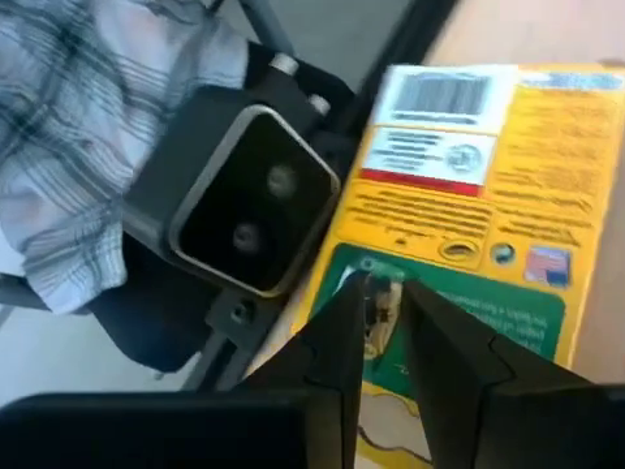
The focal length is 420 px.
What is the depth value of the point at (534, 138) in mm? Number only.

105

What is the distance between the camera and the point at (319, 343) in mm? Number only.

73

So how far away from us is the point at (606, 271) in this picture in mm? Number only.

100

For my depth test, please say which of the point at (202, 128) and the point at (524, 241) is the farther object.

point at (202, 128)

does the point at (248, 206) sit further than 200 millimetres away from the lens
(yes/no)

No

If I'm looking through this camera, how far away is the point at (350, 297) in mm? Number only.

94

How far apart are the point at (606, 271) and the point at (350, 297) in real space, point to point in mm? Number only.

65

